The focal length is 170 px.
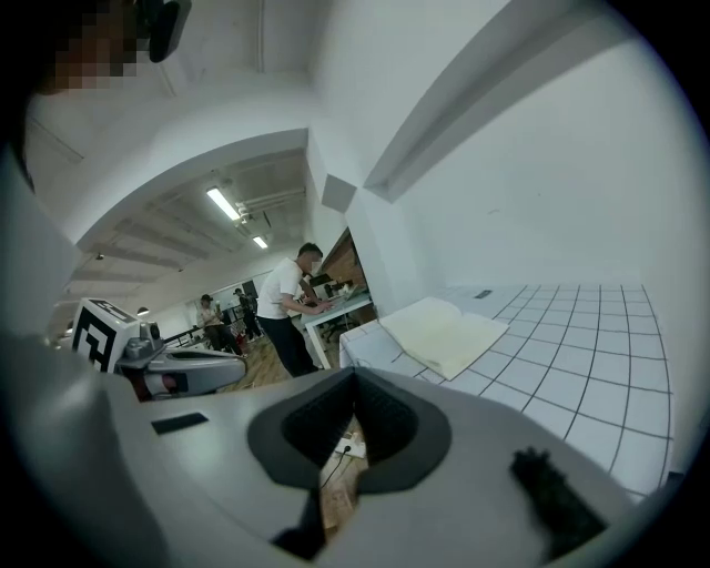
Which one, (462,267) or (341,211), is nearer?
(462,267)

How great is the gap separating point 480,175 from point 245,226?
416.8 cm

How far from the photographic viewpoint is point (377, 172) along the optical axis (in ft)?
2.691

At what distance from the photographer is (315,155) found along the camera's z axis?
0.991 metres

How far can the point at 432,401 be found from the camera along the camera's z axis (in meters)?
0.063

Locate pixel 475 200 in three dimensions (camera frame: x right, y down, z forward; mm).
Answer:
(442, -311, 523)

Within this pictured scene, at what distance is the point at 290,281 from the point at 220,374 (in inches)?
51.10

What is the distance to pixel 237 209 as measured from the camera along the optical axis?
2.512m

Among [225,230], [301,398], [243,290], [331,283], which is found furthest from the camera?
[243,290]

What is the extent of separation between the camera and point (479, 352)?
267mm

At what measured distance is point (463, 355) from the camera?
276 millimetres

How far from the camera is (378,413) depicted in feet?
0.258

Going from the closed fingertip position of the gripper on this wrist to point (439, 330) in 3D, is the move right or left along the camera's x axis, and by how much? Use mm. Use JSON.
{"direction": "right", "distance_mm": 219}

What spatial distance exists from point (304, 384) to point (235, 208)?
348.0 cm

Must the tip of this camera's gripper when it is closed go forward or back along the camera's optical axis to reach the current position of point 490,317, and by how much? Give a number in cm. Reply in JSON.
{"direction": "forward", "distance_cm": 26.6}

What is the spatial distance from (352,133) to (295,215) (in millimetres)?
3711

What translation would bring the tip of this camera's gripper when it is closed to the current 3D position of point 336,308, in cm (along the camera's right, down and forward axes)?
(-17.2, 16.7, 127.4)

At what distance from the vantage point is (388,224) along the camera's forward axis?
0.981 m

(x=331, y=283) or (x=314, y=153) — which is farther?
(x=331, y=283)

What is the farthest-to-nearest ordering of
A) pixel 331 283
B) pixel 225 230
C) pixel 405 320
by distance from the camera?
pixel 225 230
pixel 331 283
pixel 405 320

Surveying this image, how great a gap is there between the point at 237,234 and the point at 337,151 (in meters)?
4.771

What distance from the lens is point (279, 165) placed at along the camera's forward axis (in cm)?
219.8

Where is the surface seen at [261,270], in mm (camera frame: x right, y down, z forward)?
(-3129, -403, 4987)

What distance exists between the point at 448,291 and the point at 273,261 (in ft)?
17.872

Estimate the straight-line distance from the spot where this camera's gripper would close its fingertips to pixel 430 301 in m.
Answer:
0.470

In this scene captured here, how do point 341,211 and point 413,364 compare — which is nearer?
point 413,364

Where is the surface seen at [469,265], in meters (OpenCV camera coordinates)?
(0.484, -0.073, 0.651)
